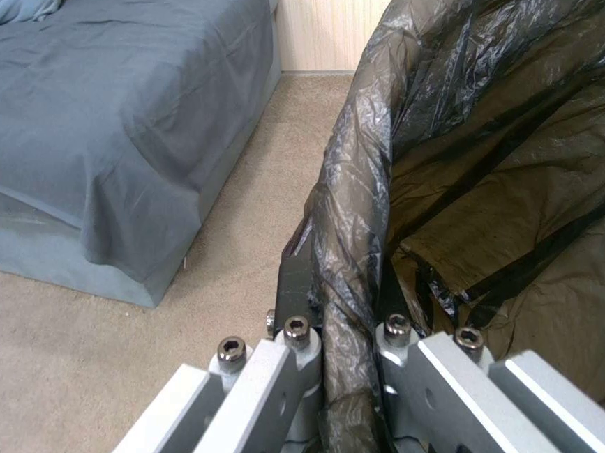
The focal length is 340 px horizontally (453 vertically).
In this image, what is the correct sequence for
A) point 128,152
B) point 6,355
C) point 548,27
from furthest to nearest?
point 6,355, point 128,152, point 548,27

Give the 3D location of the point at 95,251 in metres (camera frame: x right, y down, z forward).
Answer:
(-0.295, 0.027, 0.490)

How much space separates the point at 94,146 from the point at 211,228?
0.362m

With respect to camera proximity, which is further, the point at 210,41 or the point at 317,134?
the point at 317,134

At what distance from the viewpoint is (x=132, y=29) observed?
70.8cm

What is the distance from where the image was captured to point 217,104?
69.8 cm

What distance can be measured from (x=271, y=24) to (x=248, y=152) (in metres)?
0.280

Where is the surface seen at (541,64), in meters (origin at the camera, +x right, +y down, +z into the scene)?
(0.111, -0.056, 0.156)

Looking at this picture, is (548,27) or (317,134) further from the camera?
(317,134)

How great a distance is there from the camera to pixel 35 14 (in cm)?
86.2

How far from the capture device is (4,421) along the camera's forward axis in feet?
1.879

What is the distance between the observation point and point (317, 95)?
1.085 meters

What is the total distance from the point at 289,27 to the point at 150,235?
0.793 m

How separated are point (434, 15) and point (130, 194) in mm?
475

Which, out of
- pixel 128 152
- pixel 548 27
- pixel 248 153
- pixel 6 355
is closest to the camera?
pixel 548 27

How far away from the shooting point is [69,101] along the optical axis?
52.6 centimetres

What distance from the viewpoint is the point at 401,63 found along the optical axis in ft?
0.395

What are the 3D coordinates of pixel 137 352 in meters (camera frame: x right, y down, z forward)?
(-0.298, 0.173, 0.624)

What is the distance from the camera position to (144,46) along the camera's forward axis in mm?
638

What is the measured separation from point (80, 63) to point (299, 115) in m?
0.573

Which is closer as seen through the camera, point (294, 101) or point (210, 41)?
point (210, 41)

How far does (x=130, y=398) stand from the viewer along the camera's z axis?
573 mm

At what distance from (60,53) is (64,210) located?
336 mm
